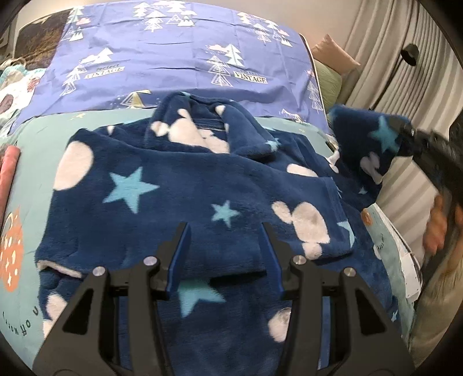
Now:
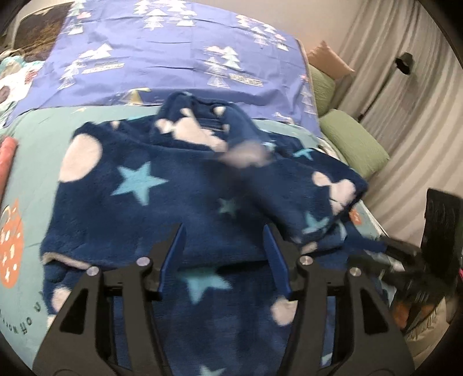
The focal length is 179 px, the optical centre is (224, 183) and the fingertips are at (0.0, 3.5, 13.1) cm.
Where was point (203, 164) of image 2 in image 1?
[198, 167]
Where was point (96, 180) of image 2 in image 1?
[88, 188]
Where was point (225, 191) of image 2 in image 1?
[220, 195]
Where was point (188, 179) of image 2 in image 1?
[181, 184]
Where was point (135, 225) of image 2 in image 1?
[125, 234]
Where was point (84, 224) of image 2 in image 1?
[76, 232]
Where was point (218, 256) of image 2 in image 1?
[211, 267]
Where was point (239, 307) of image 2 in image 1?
[231, 321]
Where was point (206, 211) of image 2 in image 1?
[198, 218]
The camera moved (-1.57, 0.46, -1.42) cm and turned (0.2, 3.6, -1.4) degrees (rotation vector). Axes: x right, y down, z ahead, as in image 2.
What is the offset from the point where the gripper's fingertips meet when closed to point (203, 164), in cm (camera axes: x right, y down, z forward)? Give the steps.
Match in image 1: (198, 167)
Lens distortion: small
With the camera's turn undone = (198, 167) rotated by (-0.2, -3.6, 1.4) degrees = (187, 167)
Shift in x = 187 − 203 = -16 px
Pixels from centre = 187 − 224 = -37 px
Depth = (focal length × move right − pixels from centre × move ahead) / shift = (179 × (-1.57) − (-37) × (-1.42)) / (-16) = (-281.03 − 52.54) / (-16) = -333.57 / (-16) = 20.8 cm
Right of the camera = (x − centre x) × depth / focal length = (203 − 224) × 20.8 / 179 = -2.4 cm
Down from the camera = (y − centre y) × depth / focal length = (164 − 183) × 20.8 / 179 = -2.2 cm
Offset = (right, down, depth) − fingertips = (-2.4, -2.2, 20.8) − (0.0, 3.5, 13.1) = (-2.4, -5.7, 7.7) cm
Is that point where the fingertips would close? no
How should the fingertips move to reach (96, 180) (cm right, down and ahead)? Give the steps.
Match in image 1: (88, 188)
Lens distortion: too large to triangulate
Estimated depth ≈ 13.3 cm
Right of the camera ≈ -11.7 cm
Down from the camera ≈ -0.2 cm
Offset = (right, down, depth) − fingertips = (-11.7, -0.2, 13.3) − (0.0, 3.5, 13.1) = (-11.7, -3.7, 0.2) cm
Is that point where the fingertips would close? no
